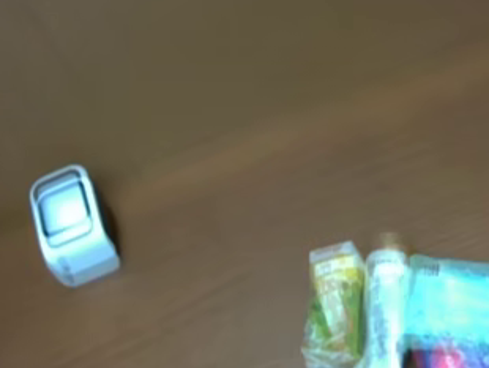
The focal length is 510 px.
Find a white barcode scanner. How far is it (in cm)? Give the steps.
Position in the image: (74, 242)
Endpoints: (53, 171), (90, 280)
Apparent span = sqrt((90 - 53)^2 + (280 - 171)^2) = 115 px
Physical span: about 16.0 cm
Depth = focal length * physical span / apparent span = 510 * 16.0 / 115 = 71.0 cm
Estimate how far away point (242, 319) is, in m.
0.592
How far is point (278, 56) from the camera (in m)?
0.703
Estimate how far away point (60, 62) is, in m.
0.657
